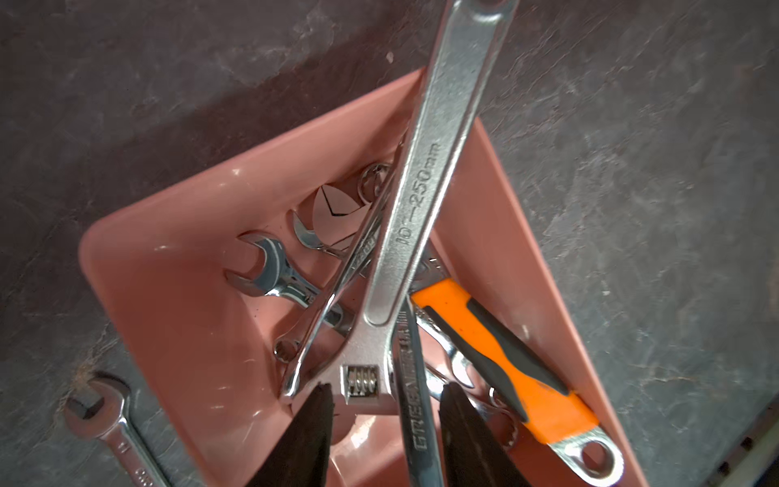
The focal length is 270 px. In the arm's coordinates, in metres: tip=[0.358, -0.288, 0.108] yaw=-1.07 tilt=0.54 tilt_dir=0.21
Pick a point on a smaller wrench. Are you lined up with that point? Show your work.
Smaller wrench: at (101, 423)
Where the gripper would land: (369, 346)
Error right in the picture ≈ -0.152 m
Error up in the picture ≈ -0.044 m
Picture right, in the arm's axes = (cos(yaw), sin(yaw)) = (cos(-1.07), sin(-1.07)) = (0.480, -0.877)
Picture up, in the arm's axes = (-sin(yaw), cos(yaw)) = (0.877, 0.480)
Move = error right × picture right + error up × picture up = -0.152 × (0.480, -0.877) + (-0.044) × (0.877, 0.480) = (-0.112, 0.112) m
Target = tip + move = (0.358, -0.288) + (-0.112, 0.112) = (0.246, -0.176) m
Length of the move = √((-0.112)² + 0.112²) = 0.158 m
Lined up (within 0.02 m)? 0.158 ≥ 0.02, so no
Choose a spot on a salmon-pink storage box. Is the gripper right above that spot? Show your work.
Salmon-pink storage box: at (198, 333)
Where the gripper would land: (369, 346)
Error right in the picture ≈ -0.081 m
Error up in the picture ≈ 0.012 m
Picture right, in the arm's axes = (cos(yaw), sin(yaw)) = (cos(-1.07), sin(-1.07)) = (0.480, -0.877)
Picture up, in the arm's axes = (-sin(yaw), cos(yaw)) = (0.877, 0.480)
Move = error right × picture right + error up × picture up = -0.081 × (0.480, -0.877) + 0.012 × (0.877, 0.480) = (-0.028, 0.077) m
Target = tip + move = (0.358, -0.288) + (-0.028, 0.077) = (0.330, -0.211) m
Length of the move = √((-0.028)² + 0.077²) = 0.082 m
Lined up (within 0.02 m)? 0.082 ≥ 0.02, so no
